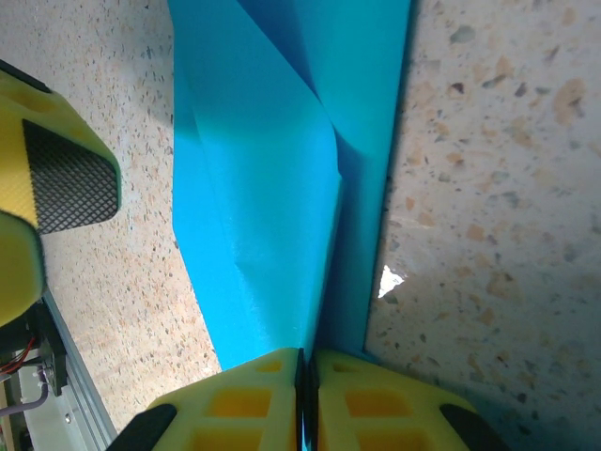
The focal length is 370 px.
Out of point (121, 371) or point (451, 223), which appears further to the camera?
point (121, 371)

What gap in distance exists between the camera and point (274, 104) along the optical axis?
8.9 cm

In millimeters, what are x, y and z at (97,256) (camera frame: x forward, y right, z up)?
(232, -130, -18)

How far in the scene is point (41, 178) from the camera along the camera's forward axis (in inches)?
3.39

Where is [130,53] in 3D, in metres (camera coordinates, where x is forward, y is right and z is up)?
(0.153, -0.072, 0.074)

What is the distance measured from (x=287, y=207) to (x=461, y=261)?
43 mm

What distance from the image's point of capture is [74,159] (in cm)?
8.5

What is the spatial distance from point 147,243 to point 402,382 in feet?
0.44

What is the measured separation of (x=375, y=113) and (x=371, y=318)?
44 mm

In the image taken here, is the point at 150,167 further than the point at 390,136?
Yes

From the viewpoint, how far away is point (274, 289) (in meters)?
0.10

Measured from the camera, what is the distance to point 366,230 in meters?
0.08

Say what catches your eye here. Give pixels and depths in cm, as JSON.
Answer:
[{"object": "paper", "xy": [254, 188], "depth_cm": 9.8}]

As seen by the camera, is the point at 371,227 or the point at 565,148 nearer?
the point at 565,148

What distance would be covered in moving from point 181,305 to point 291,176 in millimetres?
91

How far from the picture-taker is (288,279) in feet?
0.31

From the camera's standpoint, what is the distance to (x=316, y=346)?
0.304 ft

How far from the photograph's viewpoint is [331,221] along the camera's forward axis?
0.264ft
